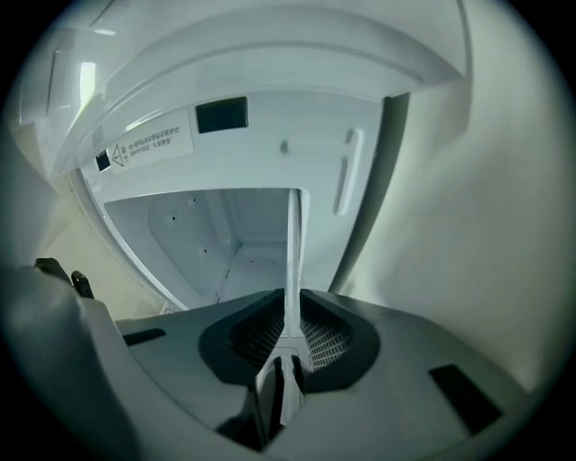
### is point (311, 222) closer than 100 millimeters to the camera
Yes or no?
yes

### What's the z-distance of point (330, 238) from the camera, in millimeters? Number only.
79

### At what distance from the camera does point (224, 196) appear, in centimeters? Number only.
32.9

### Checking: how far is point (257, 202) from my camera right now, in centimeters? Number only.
36.2

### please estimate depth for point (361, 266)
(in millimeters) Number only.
101

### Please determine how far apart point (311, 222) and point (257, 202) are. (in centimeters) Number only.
31.4

